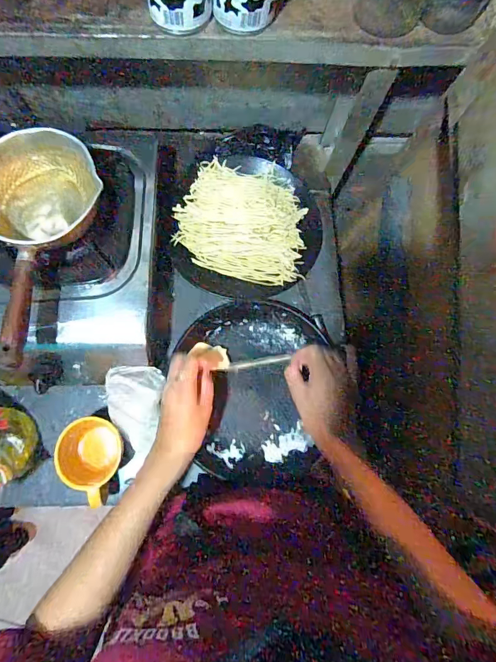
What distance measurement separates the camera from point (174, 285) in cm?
62.4

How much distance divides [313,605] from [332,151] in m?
0.617

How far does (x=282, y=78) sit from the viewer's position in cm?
58.7

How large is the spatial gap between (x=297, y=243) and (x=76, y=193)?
0.353m

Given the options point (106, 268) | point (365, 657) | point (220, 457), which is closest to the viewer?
point (365, 657)

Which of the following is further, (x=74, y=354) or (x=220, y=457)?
(x=220, y=457)

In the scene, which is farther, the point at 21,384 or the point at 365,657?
the point at 21,384

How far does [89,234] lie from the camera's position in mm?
501

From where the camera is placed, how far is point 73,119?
565 mm

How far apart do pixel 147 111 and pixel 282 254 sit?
330 millimetres

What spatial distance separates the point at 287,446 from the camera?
0.598 meters

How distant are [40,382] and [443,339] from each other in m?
0.492

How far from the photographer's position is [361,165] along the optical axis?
62.5cm

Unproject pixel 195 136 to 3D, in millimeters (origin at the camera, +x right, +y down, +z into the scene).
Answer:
(-91, -348, 641)

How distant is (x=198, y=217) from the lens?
640 millimetres

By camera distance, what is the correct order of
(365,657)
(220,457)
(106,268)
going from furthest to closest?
(220,457)
(106,268)
(365,657)

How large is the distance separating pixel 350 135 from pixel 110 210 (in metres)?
0.402

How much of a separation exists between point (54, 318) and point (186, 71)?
43.7 centimetres

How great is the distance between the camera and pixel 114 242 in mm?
519

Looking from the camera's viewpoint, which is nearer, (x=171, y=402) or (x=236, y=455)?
(x=171, y=402)

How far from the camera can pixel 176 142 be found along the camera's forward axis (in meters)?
0.627

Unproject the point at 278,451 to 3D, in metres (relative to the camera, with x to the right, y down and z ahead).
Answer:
(0.040, 0.160, 0.596)

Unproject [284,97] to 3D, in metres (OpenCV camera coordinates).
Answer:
(0.062, -0.396, 0.609)
